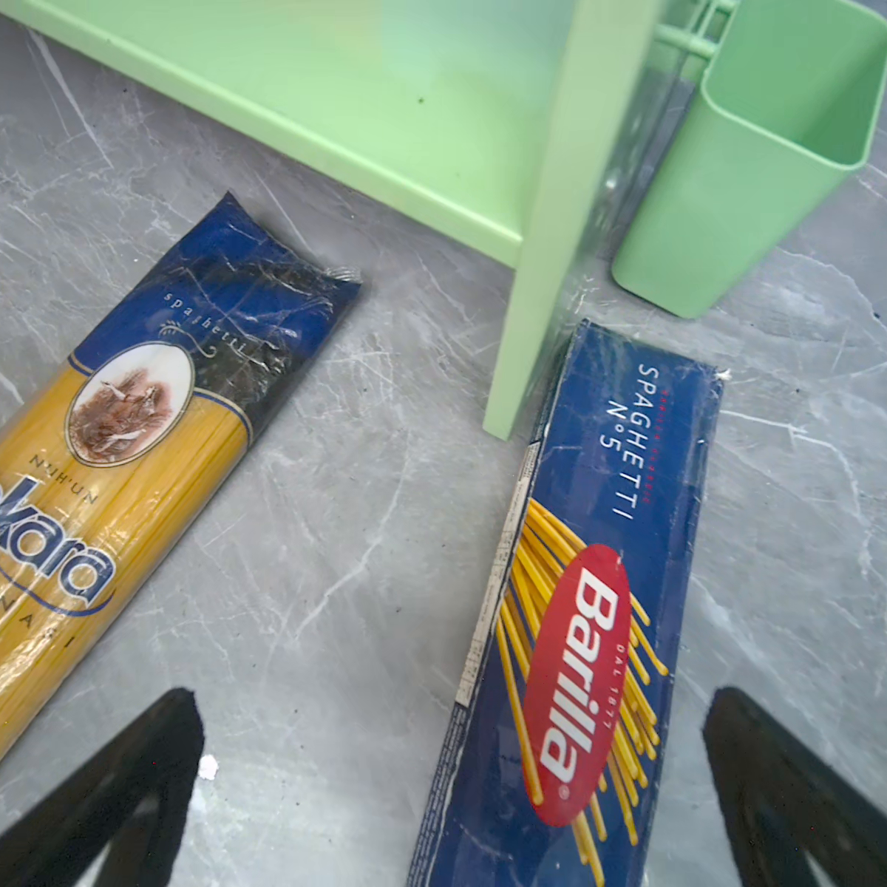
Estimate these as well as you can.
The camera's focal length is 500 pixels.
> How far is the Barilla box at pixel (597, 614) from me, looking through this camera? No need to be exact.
About 175 mm.
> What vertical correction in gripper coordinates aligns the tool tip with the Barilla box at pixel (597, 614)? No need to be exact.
Down: 46 mm.
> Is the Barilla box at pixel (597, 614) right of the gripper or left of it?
Right.
